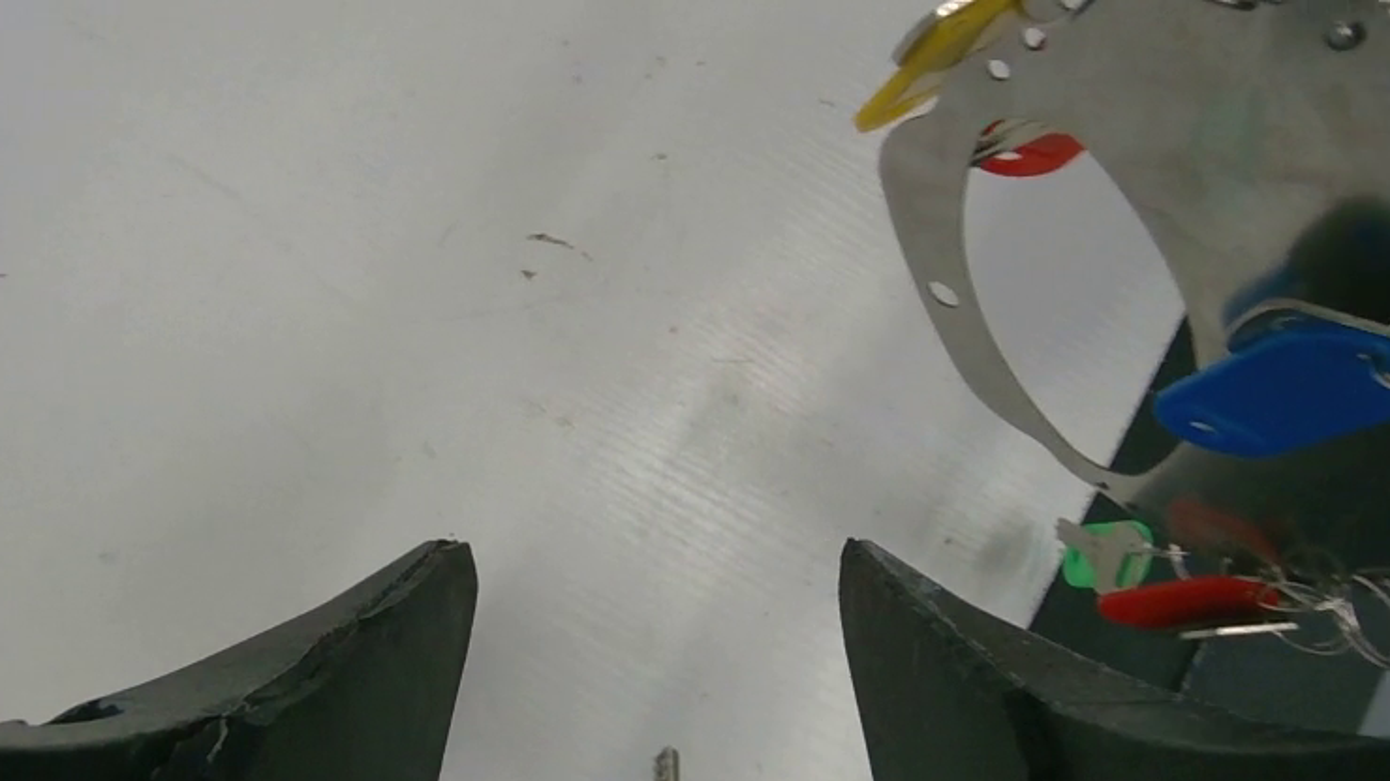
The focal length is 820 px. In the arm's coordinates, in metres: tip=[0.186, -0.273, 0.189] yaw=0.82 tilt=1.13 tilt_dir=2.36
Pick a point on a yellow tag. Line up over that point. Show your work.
Yellow tag: pixel (928, 66)
Going straight down, the gripper lands at: (625, 616)
Error right in the picture ≈ 0.045 m
Error up in the picture ≈ 0.080 m
Picture right, in the arm's axes = (cos(yaw), sin(yaw)) = (cos(0.82), sin(0.82)) = (0.682, 0.731)
Picture up, in the arm's axes = (-sin(yaw), cos(yaw)) = (-0.731, 0.682)
Move = error right × picture right + error up × picture up = 0.045 × (0.682, 0.731) + 0.080 × (-0.731, 0.682) = (-0.028, 0.087) m
Goal = tip + move = (0.186, -0.273) + (-0.028, 0.087) = (0.158, -0.186) m
Length of the move = √((-0.028)² + 0.087²) = 0.091 m
Already lined up (within 0.02 m)? 0.091 ≥ 0.02, so no
